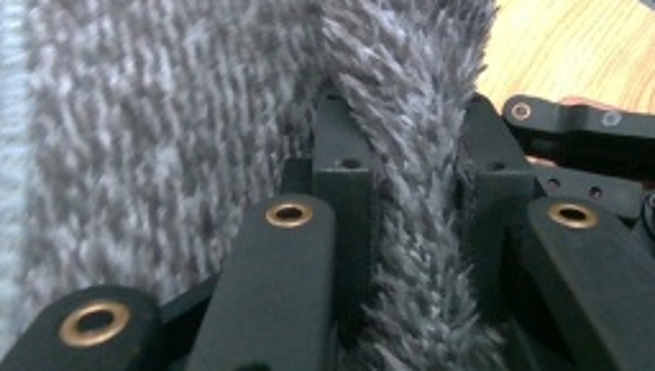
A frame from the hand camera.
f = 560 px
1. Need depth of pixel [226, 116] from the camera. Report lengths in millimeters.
roughly 125 mm
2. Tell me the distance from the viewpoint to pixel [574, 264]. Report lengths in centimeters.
roughly 6.6 cm
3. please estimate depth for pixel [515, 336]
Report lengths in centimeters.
roughly 8.0 cm
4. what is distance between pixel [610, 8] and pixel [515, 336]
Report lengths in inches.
roughly 12.7 in
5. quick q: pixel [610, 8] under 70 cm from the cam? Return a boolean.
true
